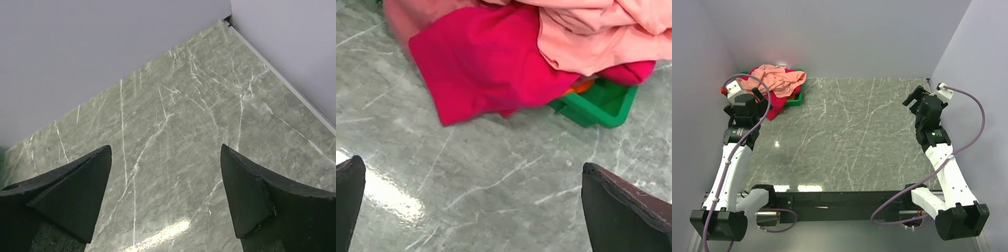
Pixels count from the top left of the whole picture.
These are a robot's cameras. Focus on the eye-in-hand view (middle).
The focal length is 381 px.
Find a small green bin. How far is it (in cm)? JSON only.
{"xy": [605, 105], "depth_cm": 45.7}
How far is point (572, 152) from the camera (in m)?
0.462
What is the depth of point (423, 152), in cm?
41.3
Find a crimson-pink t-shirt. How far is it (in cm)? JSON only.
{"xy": [488, 64], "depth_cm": 37.6}
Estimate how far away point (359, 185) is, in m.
0.145
